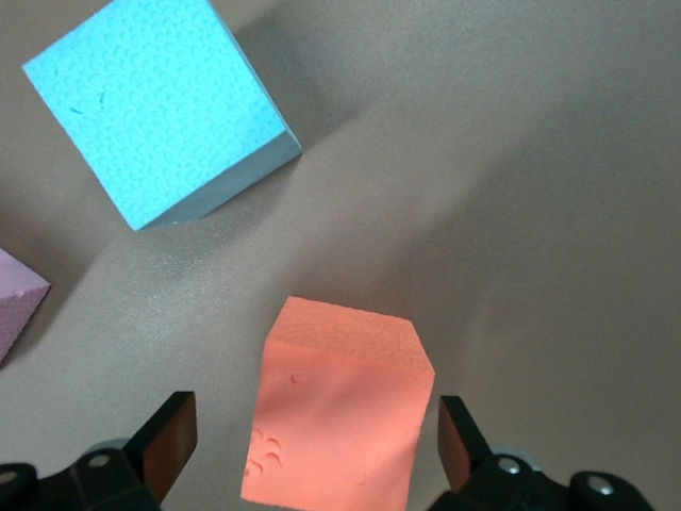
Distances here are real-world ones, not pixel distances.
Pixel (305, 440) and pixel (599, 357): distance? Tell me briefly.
About 150mm, straight-line.
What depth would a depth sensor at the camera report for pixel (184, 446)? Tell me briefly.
Approximately 141mm.
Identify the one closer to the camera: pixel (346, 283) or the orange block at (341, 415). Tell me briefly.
Closer: the orange block at (341, 415)
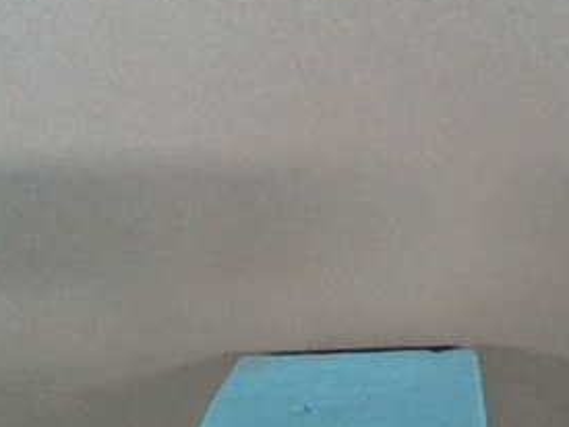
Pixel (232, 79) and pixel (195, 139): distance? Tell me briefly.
About 18mm, straight-line.
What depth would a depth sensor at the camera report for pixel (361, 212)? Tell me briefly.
Approximately 199mm.
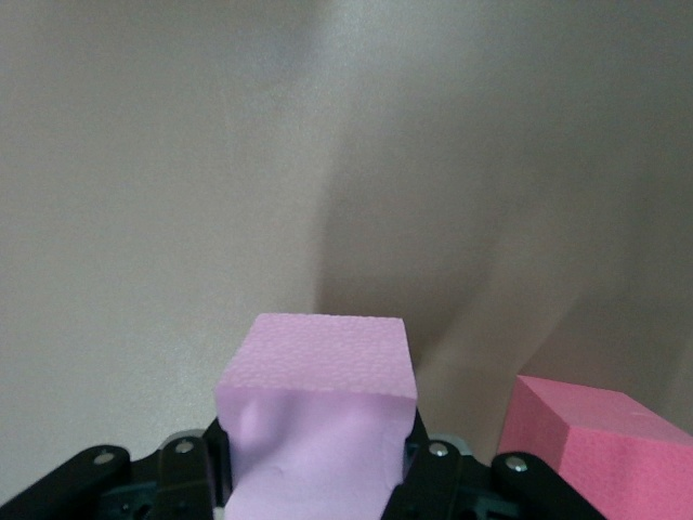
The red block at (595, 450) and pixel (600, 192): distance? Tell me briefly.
About 123mm, straight-line.
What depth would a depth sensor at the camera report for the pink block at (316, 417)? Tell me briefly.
Approximately 123mm.
